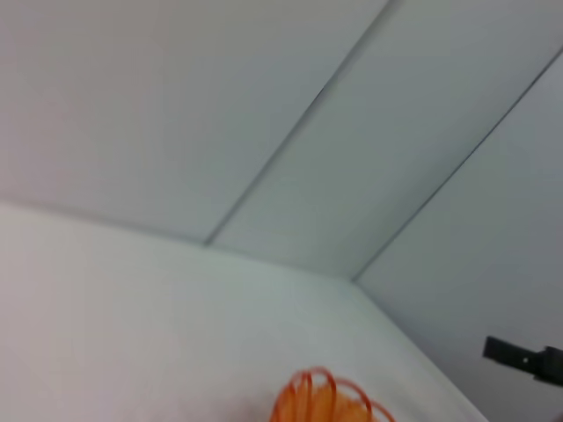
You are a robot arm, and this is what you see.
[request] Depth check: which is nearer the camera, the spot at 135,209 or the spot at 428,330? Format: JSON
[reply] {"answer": "spot at 135,209"}
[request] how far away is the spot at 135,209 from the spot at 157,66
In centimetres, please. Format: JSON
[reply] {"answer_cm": 15.6}
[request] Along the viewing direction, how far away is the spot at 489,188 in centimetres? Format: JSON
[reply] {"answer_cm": 90.8}
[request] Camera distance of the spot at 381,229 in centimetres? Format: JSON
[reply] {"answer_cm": 92.0}
